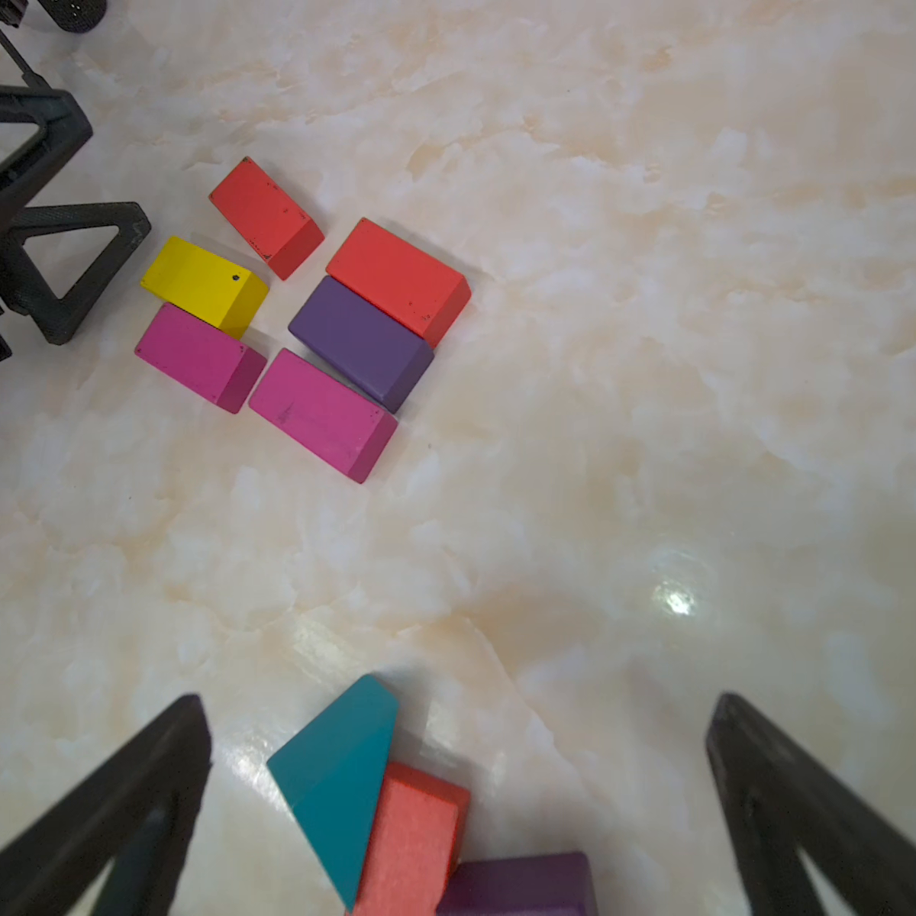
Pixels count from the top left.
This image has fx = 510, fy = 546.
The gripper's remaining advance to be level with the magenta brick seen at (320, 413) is 12.9 cm.
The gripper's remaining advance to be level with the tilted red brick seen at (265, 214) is 20.4 cm.
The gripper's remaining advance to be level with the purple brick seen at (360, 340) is 14.6 cm.
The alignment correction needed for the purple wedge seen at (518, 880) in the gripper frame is 1.7 cm right and 8.6 cm down.
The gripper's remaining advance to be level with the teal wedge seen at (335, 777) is 3.3 cm.
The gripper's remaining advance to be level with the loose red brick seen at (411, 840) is 2.8 cm.
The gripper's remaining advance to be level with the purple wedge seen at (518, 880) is 1.8 cm.
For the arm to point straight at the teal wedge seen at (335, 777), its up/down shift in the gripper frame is 6.6 cm down.
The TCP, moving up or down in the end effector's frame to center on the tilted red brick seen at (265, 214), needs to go 6.8 cm up.
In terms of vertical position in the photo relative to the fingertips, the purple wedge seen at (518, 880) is further down.
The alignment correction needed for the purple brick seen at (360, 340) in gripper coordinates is 4.2 cm left and 2.7 cm up.
